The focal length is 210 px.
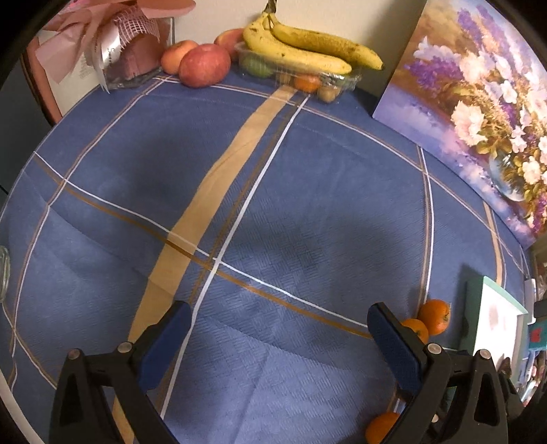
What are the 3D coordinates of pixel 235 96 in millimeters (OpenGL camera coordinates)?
(-52, 171, -246)

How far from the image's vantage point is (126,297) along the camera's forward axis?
130mm

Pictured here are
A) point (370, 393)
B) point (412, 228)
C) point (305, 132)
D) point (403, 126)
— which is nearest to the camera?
point (370, 393)

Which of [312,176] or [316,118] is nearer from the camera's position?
[312,176]

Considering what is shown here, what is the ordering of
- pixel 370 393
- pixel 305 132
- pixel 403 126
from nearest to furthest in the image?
1. pixel 370 393
2. pixel 305 132
3. pixel 403 126

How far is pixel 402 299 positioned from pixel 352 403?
0.105 meters

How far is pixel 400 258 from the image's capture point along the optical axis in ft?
0.584

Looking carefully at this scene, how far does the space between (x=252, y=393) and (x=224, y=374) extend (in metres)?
0.026

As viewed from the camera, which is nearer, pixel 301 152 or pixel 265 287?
pixel 265 287

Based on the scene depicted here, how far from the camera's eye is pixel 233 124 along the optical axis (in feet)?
0.715

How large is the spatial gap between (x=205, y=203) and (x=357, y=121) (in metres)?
0.235

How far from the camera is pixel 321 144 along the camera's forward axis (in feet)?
0.730

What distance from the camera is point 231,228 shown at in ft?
0.547

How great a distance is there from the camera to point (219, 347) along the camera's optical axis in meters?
0.128

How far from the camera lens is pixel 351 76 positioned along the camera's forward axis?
23.4 cm

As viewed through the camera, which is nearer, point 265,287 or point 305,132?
point 265,287

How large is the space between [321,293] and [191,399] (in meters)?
0.133

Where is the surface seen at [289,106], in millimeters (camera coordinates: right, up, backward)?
(20, 152, -248)

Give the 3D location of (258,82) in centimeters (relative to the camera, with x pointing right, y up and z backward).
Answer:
(-2.3, 21.2, -27.1)

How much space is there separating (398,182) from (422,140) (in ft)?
0.441

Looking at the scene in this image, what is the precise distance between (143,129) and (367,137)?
28.3cm

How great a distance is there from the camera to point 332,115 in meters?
0.254

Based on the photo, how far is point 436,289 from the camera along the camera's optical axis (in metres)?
0.170
